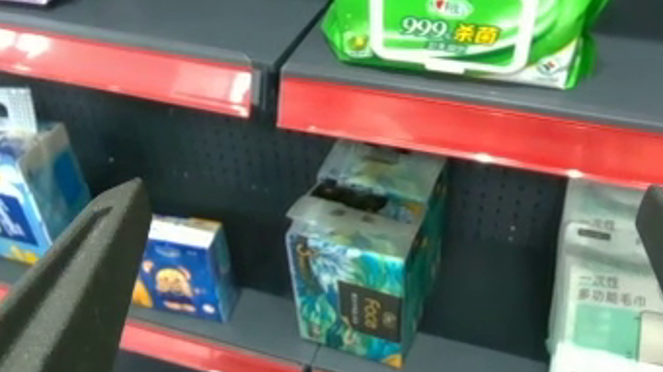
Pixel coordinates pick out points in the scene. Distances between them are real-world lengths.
From pixel (410, 269), how far is pixel (49, 41)? Roughly is fine.
It comes to 40 cm.
What's the 3D distance pixel (260, 135) to pixel (468, 339)? Roughly is fine.
About 39 cm, straight-line.
So how far away from us is pixel (656, 328) in this picture? Roughly is fine.
Looks like 68 cm.
How far does the camera sit from pixel (49, 41)? Roughly is fine.
56 cm, roughly.
camera to pixel (260, 135) longer than camera to pixel (541, 98)? True or false?
True
What's the straight distance from pixel (656, 328) over to pixel (541, 98)? Roughly is fine.
roughly 37 cm
Is pixel (468, 339) nearer the camera than pixel (410, 269), or is it the reverse?
Should be pixel (410, 269).
Camera-to-pixel (441, 361) range? Roughly is fine.
Its depth is about 75 cm.
